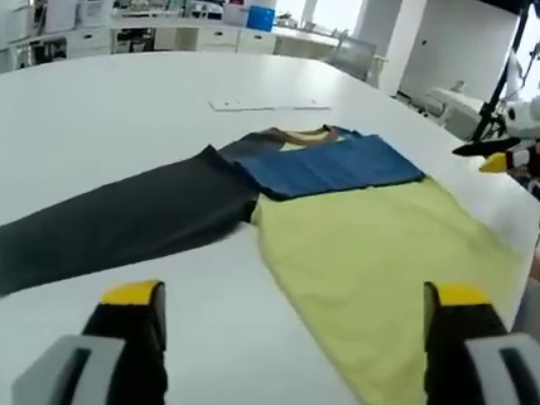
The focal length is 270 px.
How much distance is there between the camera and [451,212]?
0.352m

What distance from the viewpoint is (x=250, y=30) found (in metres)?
2.107

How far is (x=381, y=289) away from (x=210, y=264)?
0.531 ft

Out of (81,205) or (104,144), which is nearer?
(81,205)

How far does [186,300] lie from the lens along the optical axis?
196 mm

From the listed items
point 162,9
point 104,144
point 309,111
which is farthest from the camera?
point 162,9

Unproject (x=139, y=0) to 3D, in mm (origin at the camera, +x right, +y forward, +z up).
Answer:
(-3080, 4119, 4336)

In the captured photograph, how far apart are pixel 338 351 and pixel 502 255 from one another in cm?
32.1

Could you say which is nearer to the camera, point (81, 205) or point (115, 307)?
point (115, 307)

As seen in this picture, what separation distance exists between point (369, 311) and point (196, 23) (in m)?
2.748

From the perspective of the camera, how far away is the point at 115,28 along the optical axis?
1576 mm

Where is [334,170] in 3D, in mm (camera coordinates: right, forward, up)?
(94, 377, 45)

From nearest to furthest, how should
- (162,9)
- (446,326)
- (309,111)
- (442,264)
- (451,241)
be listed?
(446,326), (442,264), (451,241), (309,111), (162,9)

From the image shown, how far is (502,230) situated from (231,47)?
2460 mm

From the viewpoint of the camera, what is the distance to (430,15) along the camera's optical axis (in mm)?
3385

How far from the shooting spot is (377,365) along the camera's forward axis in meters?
0.170

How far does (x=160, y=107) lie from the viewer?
455 mm

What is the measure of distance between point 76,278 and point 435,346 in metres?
0.252

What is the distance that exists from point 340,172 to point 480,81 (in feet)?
15.920

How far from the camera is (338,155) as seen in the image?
0.415m

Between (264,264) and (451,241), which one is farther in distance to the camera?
(451,241)

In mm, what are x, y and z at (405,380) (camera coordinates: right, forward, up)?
(103, 158, -148)

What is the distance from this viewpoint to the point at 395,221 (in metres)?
0.315
